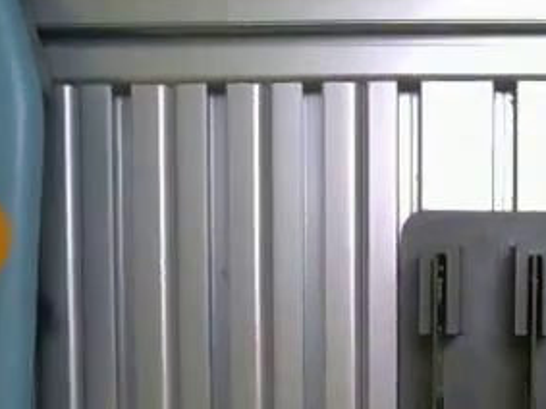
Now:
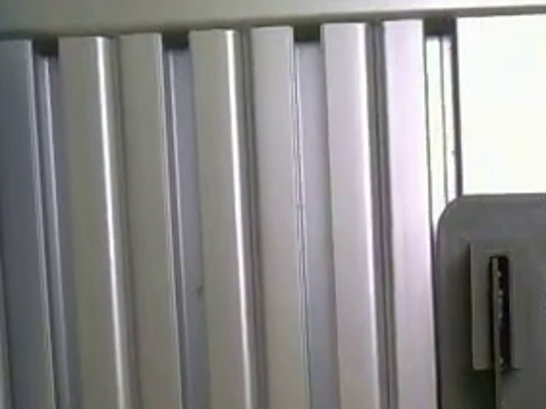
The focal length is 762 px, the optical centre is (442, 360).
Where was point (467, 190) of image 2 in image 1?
[425, 206]
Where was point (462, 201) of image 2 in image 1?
[420, 214]
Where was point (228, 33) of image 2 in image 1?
[255, 86]
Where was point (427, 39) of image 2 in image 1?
[400, 95]
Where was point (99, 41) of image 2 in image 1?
[161, 88]
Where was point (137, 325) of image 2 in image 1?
[179, 295]
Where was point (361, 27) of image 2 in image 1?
[352, 86]
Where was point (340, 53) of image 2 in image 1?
[336, 104]
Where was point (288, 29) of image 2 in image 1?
[299, 85]
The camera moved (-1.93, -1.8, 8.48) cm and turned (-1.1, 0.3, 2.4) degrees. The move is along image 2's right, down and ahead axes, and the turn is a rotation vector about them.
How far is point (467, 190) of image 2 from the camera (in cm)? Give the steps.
Match in image 1: (425, 206)
Lens distortion: small
Without the rotation = (425, 206) rotated by (1.1, -0.3, -2.4) degrees = (414, 192)
Parallax in x = 414 - 467 = -53 px
Pixels from centre = 414 - 442 = -28 px
Depth = (focal length * move right - pixels from centre * move ahead) / parallax = (762 * (-1.93) - (-28) * 8.48) / (-53) = (-1470.66 - (-237.44)) / (-53) = -1233.22 / (-53) = 23.3 cm
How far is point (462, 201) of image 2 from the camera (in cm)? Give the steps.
Match in image 1: (420, 214)
Lens distortion: small
Without the rotation = (420, 214) rotated by (1.1, -0.3, -2.4) degrees = (409, 200)
Parallax in x = 409 - 462 = -53 px
Pixels from centre = 409 - 442 = -33 px
Depth = (focal length * move right - pixels from centre * move ahead) / parallax = (762 * (-1.93) - (-33) * 8.48) / (-53) = (-1470.66 - (-279.84)) / (-53) = -1190.82 / (-53) = 22.5 cm
